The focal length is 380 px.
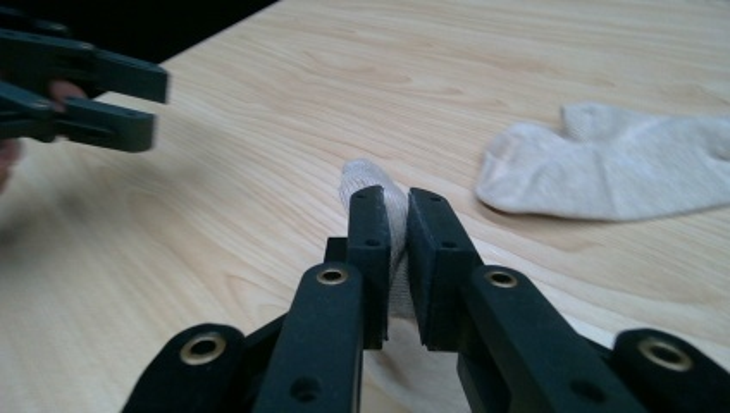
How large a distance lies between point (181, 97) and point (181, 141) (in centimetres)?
8.2

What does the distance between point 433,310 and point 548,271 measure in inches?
5.36

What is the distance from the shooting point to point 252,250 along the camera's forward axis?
224 millimetres

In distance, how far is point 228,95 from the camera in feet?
1.180

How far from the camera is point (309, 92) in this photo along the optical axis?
341 mm

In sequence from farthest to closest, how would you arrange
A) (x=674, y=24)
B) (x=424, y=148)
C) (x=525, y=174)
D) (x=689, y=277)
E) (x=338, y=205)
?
1. (x=674, y=24)
2. (x=424, y=148)
3. (x=338, y=205)
4. (x=525, y=174)
5. (x=689, y=277)

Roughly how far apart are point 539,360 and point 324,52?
39.3cm

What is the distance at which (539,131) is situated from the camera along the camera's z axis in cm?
23.4

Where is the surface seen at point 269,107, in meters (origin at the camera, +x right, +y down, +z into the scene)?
(-0.084, -0.088, 0.333)

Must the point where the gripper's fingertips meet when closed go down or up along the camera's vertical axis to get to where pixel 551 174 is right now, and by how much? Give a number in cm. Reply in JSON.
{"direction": "up", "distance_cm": 2.4}

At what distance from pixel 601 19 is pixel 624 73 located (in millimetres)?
98

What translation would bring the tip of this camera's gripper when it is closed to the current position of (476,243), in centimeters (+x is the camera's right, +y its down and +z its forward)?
(5.1, 1.4, 8.9)

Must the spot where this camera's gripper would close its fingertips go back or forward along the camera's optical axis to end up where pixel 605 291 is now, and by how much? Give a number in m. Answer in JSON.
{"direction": "forward", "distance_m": 0.061}

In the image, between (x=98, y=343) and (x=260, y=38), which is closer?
(x=98, y=343)

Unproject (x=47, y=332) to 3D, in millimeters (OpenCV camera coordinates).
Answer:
(-176, 70, 206)

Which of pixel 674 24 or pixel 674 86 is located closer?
pixel 674 86

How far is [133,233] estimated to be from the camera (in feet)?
0.821

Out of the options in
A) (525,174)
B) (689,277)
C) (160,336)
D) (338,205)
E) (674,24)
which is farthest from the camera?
(674,24)

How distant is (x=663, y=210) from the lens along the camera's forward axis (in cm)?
19.5

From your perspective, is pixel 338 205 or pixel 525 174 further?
pixel 338 205

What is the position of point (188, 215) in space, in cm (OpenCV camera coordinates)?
(-11.9, 0.7, 25.3)

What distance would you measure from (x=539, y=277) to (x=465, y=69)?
0.210 metres

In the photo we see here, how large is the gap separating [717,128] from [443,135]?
6.09 inches

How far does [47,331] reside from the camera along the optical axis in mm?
207

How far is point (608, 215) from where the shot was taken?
0.635ft

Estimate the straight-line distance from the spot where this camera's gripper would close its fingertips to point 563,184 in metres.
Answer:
0.134

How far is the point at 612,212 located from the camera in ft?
0.637
